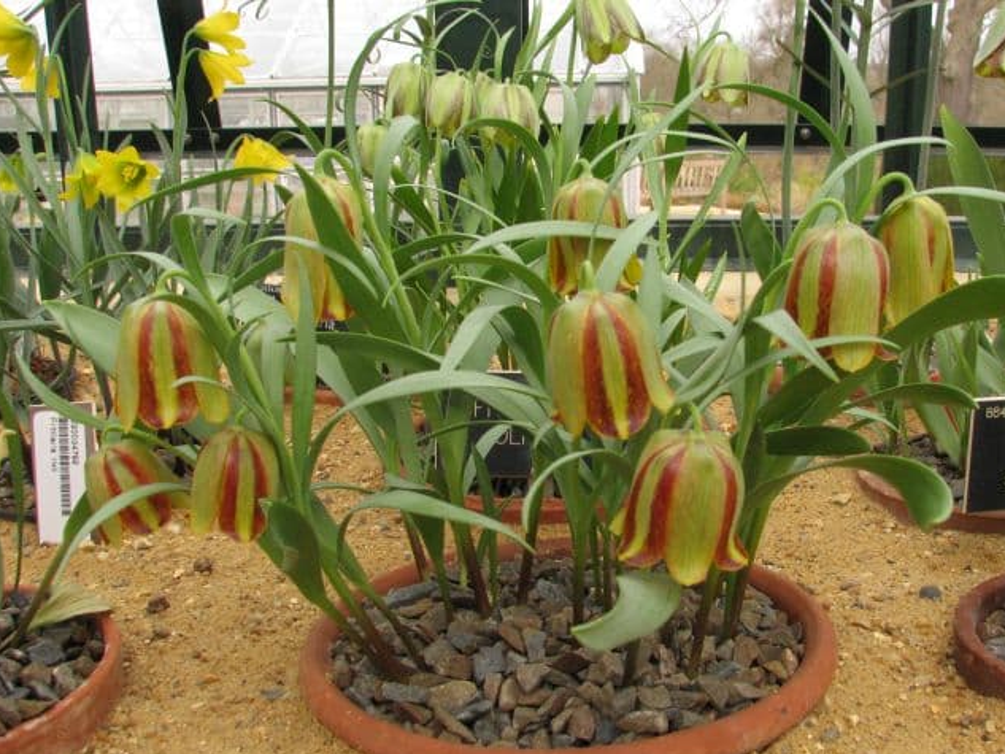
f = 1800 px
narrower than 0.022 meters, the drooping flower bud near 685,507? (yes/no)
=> no
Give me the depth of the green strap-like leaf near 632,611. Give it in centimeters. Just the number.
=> 57.8
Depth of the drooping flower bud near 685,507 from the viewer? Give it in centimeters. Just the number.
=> 56.5
